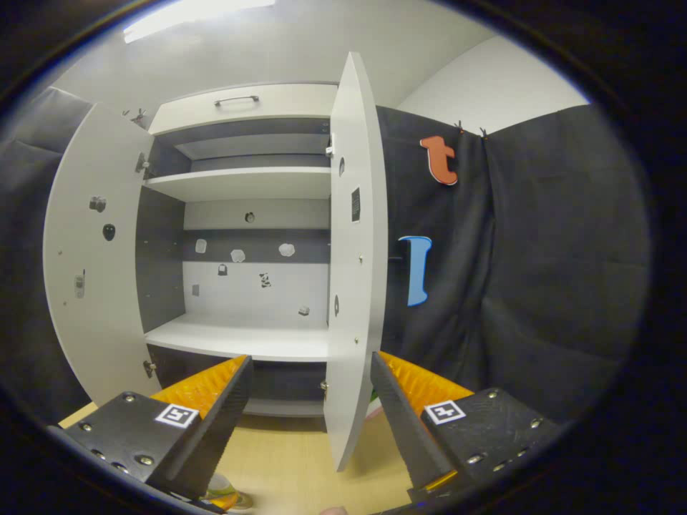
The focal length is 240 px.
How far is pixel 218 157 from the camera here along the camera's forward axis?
675 mm

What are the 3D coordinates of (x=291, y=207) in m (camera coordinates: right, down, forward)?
(-0.174, -0.195, 0.759)

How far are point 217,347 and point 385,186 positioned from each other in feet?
1.824

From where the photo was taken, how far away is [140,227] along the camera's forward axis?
1.352 feet

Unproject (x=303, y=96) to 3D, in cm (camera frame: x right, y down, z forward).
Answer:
(-8.3, -48.3, 45.9)

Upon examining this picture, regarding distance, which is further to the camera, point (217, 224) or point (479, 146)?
point (479, 146)

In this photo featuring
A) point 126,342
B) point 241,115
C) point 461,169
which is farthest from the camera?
point 461,169

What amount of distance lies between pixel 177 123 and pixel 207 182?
22.9 cm

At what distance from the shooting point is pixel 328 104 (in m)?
0.471

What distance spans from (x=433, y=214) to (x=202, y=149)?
955 millimetres

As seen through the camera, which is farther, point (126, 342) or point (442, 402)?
point (126, 342)

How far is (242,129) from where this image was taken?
49.4 centimetres

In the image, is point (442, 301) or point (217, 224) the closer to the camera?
point (217, 224)

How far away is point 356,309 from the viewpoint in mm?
264

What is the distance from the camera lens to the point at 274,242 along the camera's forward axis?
75.5 centimetres

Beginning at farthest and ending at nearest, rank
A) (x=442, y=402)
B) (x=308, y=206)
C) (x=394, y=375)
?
(x=308, y=206) > (x=394, y=375) > (x=442, y=402)

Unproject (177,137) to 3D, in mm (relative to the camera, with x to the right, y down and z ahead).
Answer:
(-453, -401, 445)

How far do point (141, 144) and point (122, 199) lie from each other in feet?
0.584

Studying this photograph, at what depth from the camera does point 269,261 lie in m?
0.754

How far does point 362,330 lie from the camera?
232 mm

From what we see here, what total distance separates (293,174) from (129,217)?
1.389 ft

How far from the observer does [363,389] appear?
217mm

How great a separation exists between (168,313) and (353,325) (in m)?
0.642
